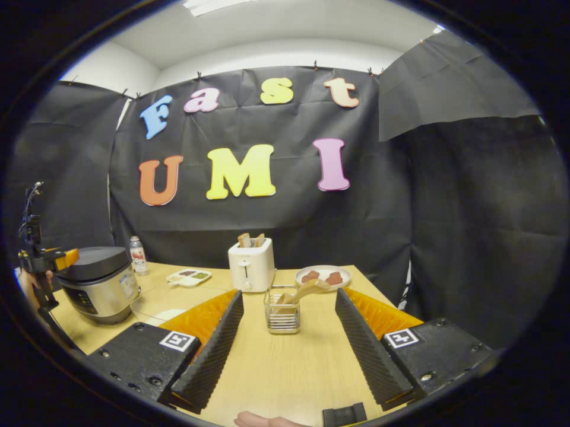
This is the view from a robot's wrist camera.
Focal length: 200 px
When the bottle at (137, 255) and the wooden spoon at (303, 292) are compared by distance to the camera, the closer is the wooden spoon.
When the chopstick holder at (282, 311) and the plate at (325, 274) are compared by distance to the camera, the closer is the chopstick holder.
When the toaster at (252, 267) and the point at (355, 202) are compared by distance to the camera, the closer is the toaster at (252, 267).
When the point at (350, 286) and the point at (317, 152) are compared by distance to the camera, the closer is the point at (350, 286).
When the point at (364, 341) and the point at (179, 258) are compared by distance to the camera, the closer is the point at (364, 341).
